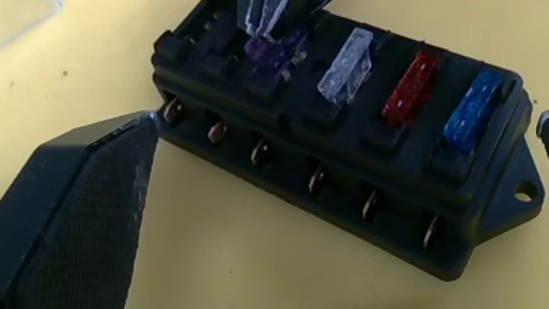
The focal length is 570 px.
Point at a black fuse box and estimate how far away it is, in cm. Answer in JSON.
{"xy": [421, 199], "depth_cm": 12.1}
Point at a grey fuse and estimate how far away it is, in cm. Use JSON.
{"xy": [339, 86], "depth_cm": 12.8}
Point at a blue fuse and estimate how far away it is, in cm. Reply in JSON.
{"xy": [462, 132], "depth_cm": 11.7}
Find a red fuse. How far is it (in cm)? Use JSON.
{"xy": [412, 89], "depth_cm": 12.6}
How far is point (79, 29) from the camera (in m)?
0.197
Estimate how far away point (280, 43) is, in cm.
13.9
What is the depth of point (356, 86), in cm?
13.2
